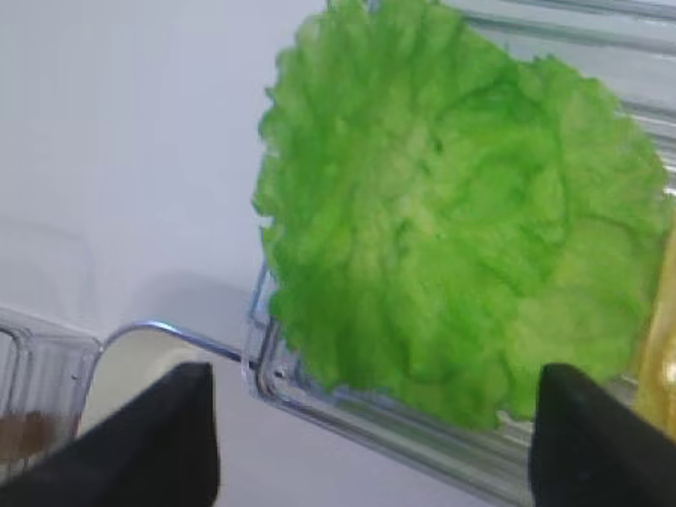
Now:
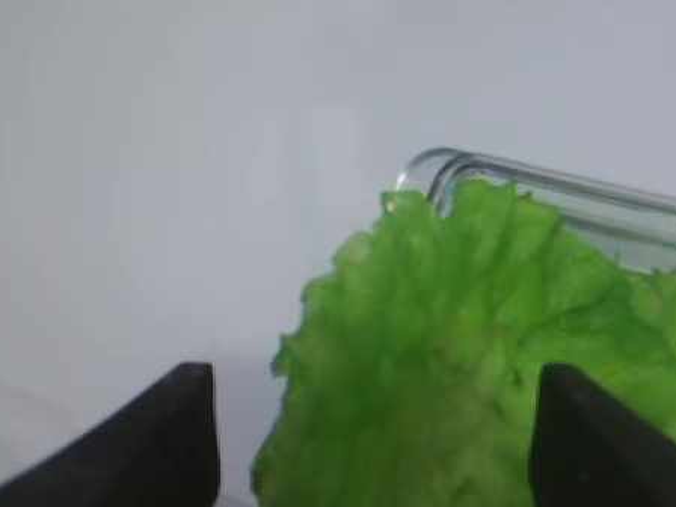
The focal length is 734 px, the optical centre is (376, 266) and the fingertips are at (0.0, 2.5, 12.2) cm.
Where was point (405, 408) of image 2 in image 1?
[356, 158]
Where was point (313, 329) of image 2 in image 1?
[286, 85]
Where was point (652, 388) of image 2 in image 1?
[534, 142]
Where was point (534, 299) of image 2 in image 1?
[447, 83]
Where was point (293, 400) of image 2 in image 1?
[278, 131]
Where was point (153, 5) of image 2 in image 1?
out of view
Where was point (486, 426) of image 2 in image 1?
[416, 180]
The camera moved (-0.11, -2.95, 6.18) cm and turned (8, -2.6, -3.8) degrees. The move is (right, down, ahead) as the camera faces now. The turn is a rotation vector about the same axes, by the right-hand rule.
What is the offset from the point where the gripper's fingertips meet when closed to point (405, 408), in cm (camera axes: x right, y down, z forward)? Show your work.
Match in image 1: (356, 158)
Lens distortion: small
With the camera's turn undone = (356, 158) rotated by (-8, 2.6, 3.8) degrees = (393, 261)
Disparity in y = 261 - 408 = -147 px
Pixels from centre = 261 - 266 = -5 px
Depth = (focal length × move down - pixels from centre × move ahead) / disparity = (734 × (-2.95) - (-5) × 6.18) / (-147) = (-2165.3 - (-30.9)) / (-147) = -2134.4 / (-147) = 14.5 cm
Right of the camera = (x - centre x) × depth / focal length = (405 - 376) × 14.5 / 734 = 0.6 cm
Down from the camera = (y - centre y) × depth / focal length = (408 - 266) × 14.5 / 734 = 2.8 cm
From the fingertips = (right, down, depth) - fingertips = (0.6, 2.8, 14.5) - (0.0, 2.5, 12.2) = (0.6, 0.3, 2.3) cm
Is that point where the fingertips would close? no
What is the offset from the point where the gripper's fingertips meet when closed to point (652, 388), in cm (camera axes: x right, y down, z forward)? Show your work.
Match in image 1: (534, 142)
Lens distortion: small
With the camera's turn undone = (534, 142) rotated by (-8, 2.6, 3.8) degrees = (572, 257)
Disparity in y = 257 - 388 = -131 px
Pixels from centre = 257 - 266 = -9 px
Depth = (focal length × move down - pixels from centre × move ahead) / disparity = (734 × (-2.95) - (-9) × 6.18) / (-131) = (-2165.3 - (-55.62)) / (-131) = -2109.68 / (-131) = 16.1 cm
Right of the camera = (x - centre x) × depth / focal length = (652 - 376) × 16.1 / 734 = 6.1 cm
Down from the camera = (y - centre y) × depth / focal length = (388 - 266) × 16.1 / 734 = 2.7 cm
From the fingertips = (right, down, depth) - fingertips = (6.1, 2.7, 16.1) - (0.0, 2.5, 12.2) = (6.1, 0.2, 3.9) cm
Is that point where the fingertips would close? no
